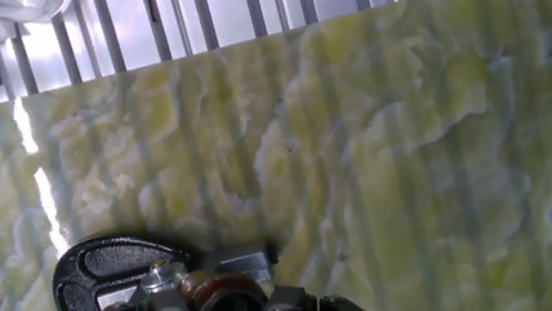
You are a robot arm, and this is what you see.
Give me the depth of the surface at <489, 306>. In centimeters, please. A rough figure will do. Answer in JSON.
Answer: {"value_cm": 48}
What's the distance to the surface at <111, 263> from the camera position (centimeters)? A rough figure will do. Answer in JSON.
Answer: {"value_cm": 49}
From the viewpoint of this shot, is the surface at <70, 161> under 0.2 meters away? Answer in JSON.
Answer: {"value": false}
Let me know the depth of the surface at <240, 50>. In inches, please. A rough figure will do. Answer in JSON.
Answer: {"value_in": 18}
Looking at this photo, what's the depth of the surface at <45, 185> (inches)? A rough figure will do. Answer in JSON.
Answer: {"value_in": 20}
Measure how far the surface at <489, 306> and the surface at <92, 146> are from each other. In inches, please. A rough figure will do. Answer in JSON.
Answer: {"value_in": 14}
